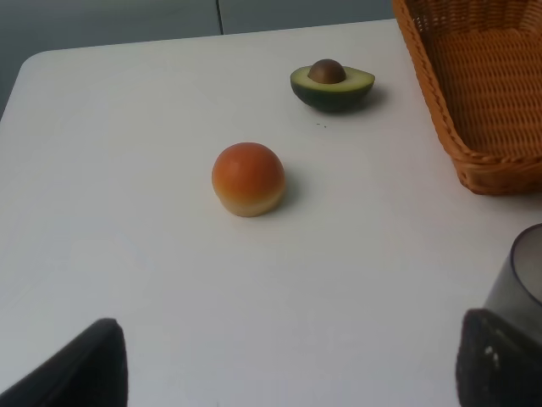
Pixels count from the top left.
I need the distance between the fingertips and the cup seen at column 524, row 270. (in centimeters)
26.4 cm
